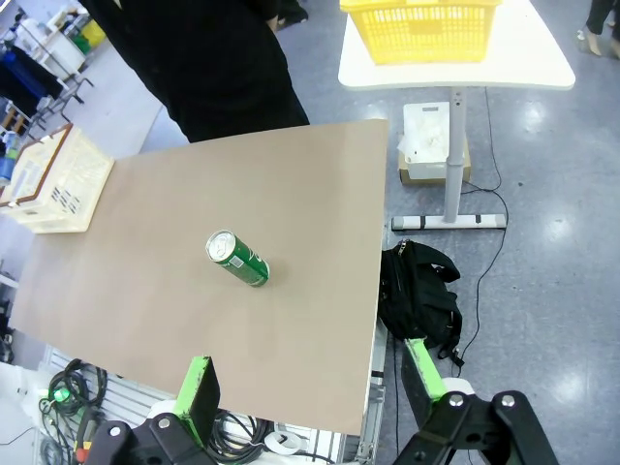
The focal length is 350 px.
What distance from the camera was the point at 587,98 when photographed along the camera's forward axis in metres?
1.516

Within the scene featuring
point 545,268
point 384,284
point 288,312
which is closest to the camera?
point 288,312

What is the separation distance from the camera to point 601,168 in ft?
4.401

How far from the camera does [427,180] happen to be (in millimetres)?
1581

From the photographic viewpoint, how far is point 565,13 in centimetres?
186.4

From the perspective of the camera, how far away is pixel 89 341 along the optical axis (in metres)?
0.704

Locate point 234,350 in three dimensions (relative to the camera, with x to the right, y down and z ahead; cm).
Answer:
(-14.0, 19.7, 59.0)

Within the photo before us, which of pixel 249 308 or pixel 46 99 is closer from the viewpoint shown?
pixel 249 308

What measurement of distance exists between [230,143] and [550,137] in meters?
1.656

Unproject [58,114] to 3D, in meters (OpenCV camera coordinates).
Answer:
(-3.620, -1.774, 3.785)

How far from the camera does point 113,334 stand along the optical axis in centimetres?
68.8

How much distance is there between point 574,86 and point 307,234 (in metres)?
2.104

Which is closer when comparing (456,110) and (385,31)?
(385,31)

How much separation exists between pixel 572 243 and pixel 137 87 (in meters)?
3.949

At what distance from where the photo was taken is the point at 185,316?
25.62 inches

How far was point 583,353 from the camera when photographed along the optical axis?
3.494 ft

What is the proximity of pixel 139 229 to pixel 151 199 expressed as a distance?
0.086 meters
